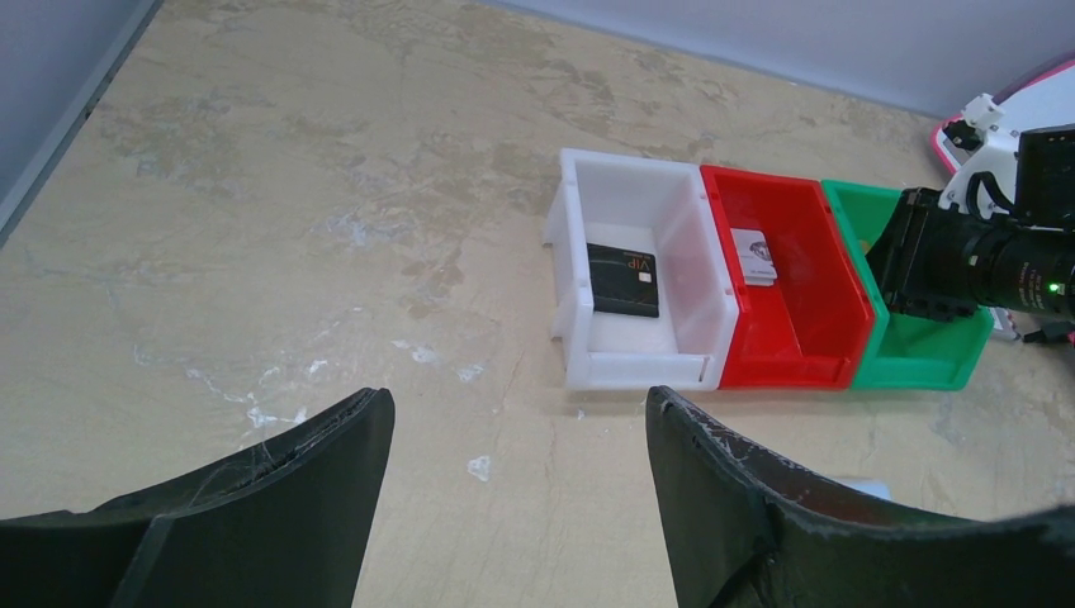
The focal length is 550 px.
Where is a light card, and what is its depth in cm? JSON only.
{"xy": [756, 248], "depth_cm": 51.5}
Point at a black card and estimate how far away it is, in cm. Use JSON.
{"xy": [624, 280], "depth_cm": 46.6}
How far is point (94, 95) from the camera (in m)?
0.44
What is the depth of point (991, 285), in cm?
36.6
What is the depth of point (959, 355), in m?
0.46
